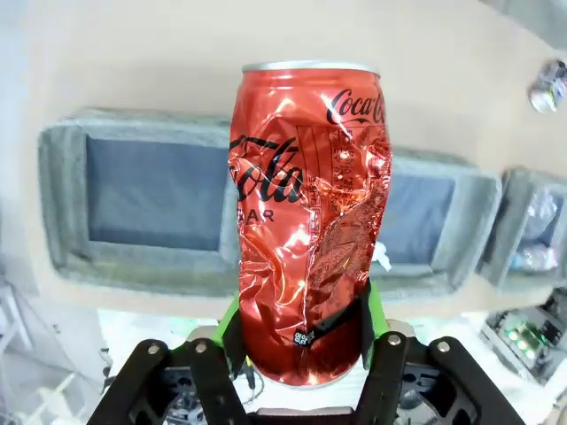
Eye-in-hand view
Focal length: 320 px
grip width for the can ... 0.05 metres
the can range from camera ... 0.10 metres
